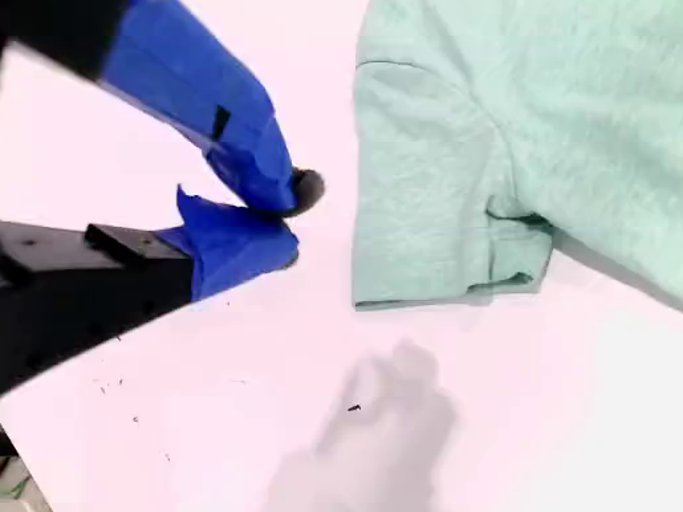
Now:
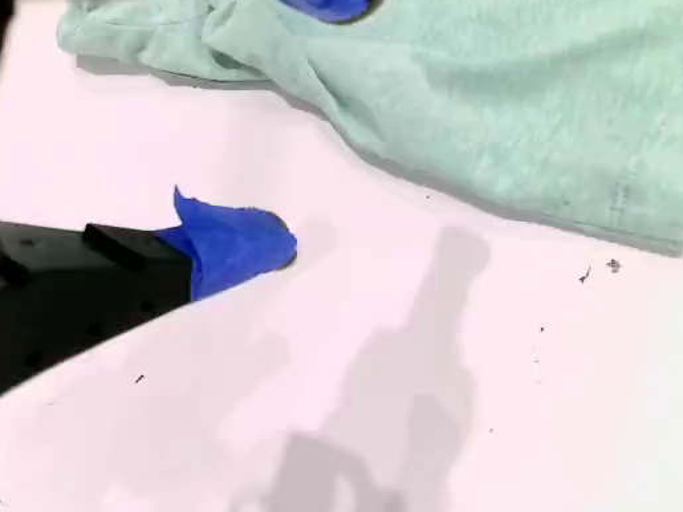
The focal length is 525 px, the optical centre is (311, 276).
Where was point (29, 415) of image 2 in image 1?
[204, 368]
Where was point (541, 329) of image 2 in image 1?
out of view
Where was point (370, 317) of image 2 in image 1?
out of view
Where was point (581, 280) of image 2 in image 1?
out of view
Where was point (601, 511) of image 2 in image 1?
out of view
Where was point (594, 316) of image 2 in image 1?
out of view
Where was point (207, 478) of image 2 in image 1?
out of view
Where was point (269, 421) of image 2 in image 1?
out of view
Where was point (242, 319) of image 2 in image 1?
[541, 387]
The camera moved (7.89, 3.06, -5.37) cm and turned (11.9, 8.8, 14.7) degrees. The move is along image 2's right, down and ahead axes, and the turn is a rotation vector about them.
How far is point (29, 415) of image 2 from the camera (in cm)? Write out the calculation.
Match in image 1: (204, 368)
Lens distortion: small
Corrected for the turn = (204, 368) rotated by (-11.9, -8.8, -14.7) degrees = (152, 531)
Parallax in x = 152 - 29 = 123 px
Pixels from centre = 152 - 311 = -159 px
Depth = (focal length * move right - pixels from centre * move ahead) / parallax = (525 * 7.89 - (-159) * (-5.37)) / 123 = (4142.25 - 853.83) / 123 = 3288.42 / 123 = 26.7 cm
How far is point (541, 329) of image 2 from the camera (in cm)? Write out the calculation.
Match in image 1: out of view, so can't triangulate
Depth by eye ~ 14.2 cm
